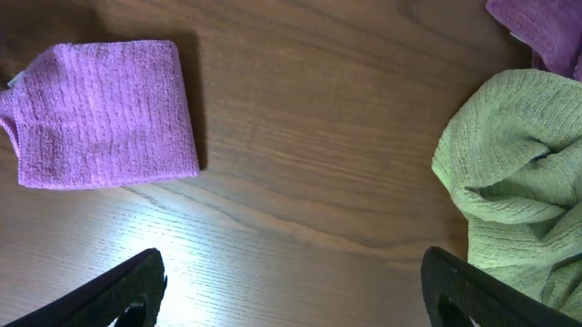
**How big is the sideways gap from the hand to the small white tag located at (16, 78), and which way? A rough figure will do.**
Left by 24cm.

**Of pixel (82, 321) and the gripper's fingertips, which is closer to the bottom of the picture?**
Pixel (82, 321).

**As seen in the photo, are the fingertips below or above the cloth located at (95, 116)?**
Below.

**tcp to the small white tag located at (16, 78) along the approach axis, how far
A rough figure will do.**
19cm.

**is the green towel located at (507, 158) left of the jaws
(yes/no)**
No.

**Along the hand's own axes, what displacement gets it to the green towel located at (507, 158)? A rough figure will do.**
Right by 20cm, then down by 4cm, then forward by 18cm.

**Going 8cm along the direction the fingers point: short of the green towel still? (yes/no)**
Yes.

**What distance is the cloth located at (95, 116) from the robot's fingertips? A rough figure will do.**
25cm.

